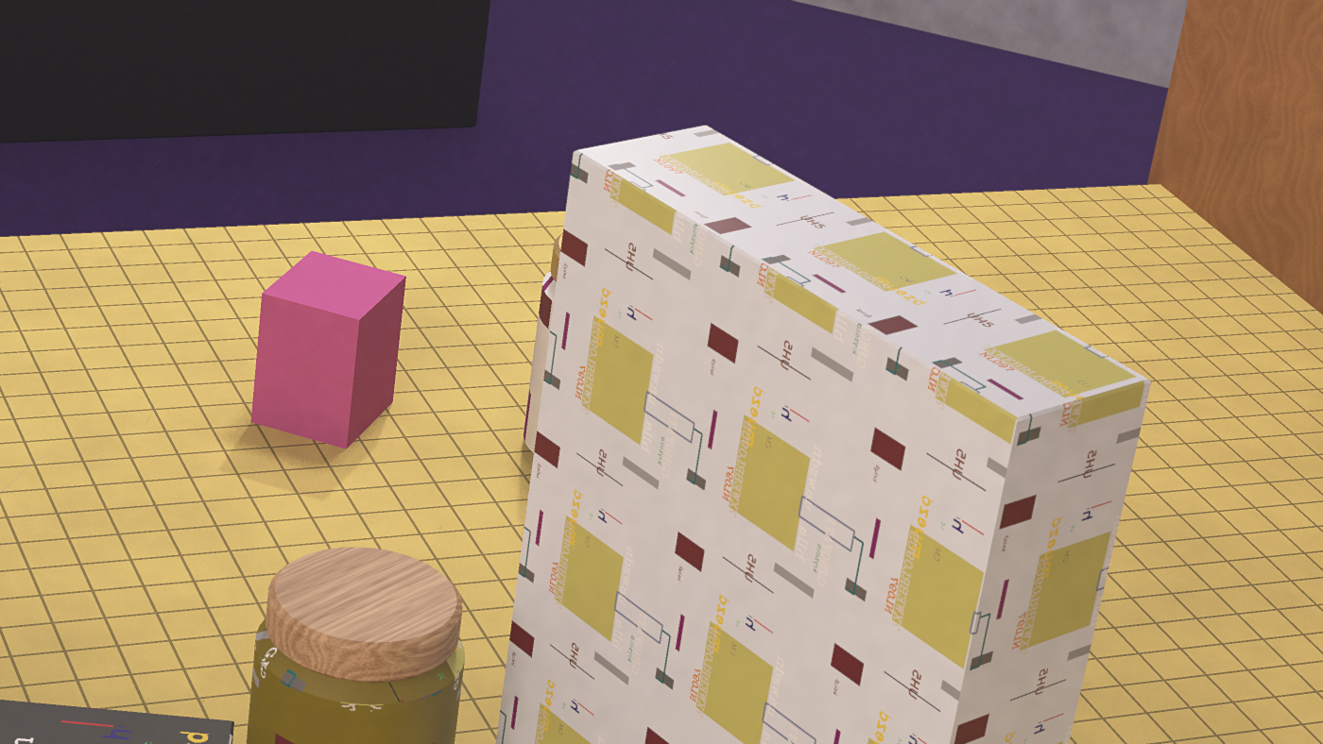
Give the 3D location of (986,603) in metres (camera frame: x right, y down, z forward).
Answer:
(0.088, 0.063, 0.845)

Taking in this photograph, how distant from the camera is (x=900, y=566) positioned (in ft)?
2.836

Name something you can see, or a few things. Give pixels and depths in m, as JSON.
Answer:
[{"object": "block", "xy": [327, 348], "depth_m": 1.321}]

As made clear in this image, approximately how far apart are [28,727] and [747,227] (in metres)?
0.307

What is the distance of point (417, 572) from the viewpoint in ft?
3.301

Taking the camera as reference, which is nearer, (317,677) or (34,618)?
(317,677)

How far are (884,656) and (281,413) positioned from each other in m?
0.520

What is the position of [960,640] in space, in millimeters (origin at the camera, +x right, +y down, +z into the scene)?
(82, 74, 851)

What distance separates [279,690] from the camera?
97.8cm

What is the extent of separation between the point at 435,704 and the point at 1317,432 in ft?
2.073

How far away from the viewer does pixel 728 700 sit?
93.6 cm

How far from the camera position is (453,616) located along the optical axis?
98.6cm

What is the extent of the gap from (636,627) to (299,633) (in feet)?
0.345

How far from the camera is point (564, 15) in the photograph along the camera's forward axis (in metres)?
4.416

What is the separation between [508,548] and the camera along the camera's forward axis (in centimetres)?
128.1

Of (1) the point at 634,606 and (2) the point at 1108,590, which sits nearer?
(1) the point at 634,606

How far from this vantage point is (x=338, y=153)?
3.870 metres

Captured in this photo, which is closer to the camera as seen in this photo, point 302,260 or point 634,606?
point 634,606
